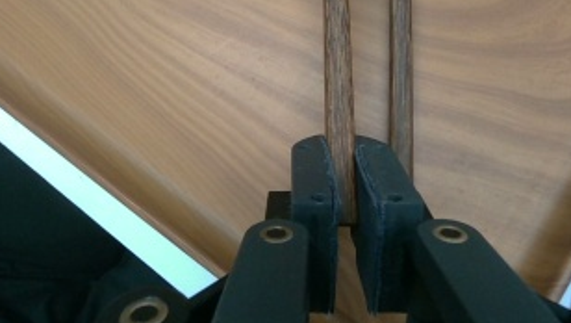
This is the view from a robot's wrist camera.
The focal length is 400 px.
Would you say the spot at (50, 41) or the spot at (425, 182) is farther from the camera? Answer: spot at (50, 41)
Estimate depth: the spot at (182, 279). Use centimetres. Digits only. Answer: 12.3
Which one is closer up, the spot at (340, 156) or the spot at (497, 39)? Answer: spot at (340, 156)
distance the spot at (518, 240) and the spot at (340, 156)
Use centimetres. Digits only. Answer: 5.7
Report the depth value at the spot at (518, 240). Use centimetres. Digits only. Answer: 10.9
